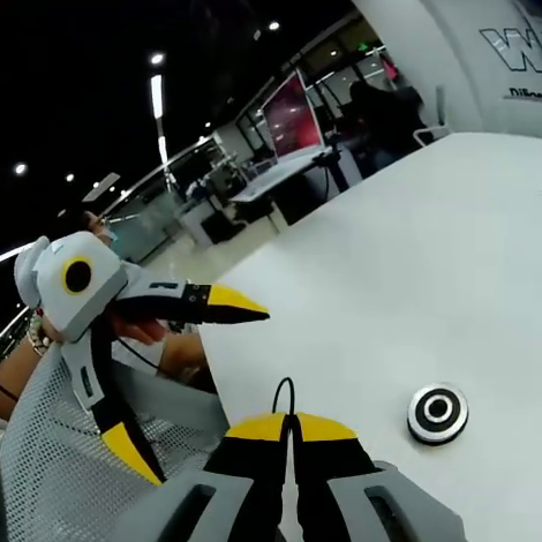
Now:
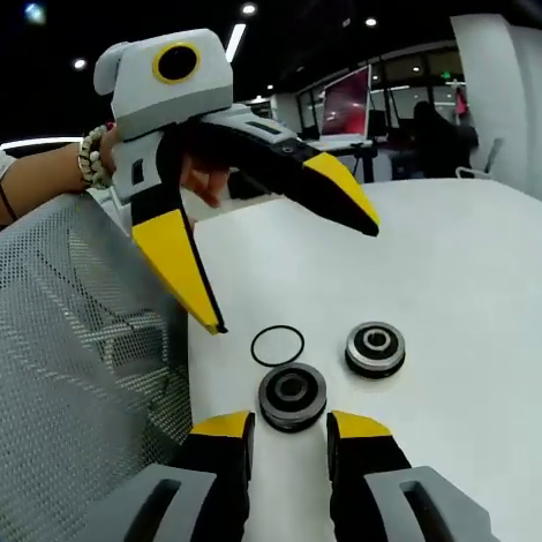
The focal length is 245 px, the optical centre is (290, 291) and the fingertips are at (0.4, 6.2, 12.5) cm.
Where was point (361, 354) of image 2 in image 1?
[424, 429]
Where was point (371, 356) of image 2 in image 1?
[435, 428]
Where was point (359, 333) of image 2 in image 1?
[415, 406]
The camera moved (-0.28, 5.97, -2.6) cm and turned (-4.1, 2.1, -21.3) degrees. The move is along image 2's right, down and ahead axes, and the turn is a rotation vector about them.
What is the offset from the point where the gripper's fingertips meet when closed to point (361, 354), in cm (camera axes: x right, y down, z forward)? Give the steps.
Same point in image 1: (424, 429)
Lens distortion: too large to triangulate
Depth by eye ≈ 15.4 cm
Right of the camera ≈ 4.7 cm
Down from the camera ≈ 4.2 cm
Offset = (right, down, depth) - fingertips = (4.7, 4.2, 15.4) - (0.4, 6.2, 12.5) = (4.3, -2.0, 2.9) cm
Between the fingers? no
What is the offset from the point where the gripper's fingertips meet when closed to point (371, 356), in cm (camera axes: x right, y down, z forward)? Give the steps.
Same point in image 1: (435, 428)
Lens distortion: too large to triangulate
Depth by eye ≈ 15.0 cm
Right of the camera ≈ 5.3 cm
Down from the camera ≈ 4.3 cm
Offset = (right, down, depth) - fingertips = (5.3, 4.3, 15.0) - (0.4, 6.2, 12.5) = (4.9, -1.9, 2.5) cm
Between the fingers? no
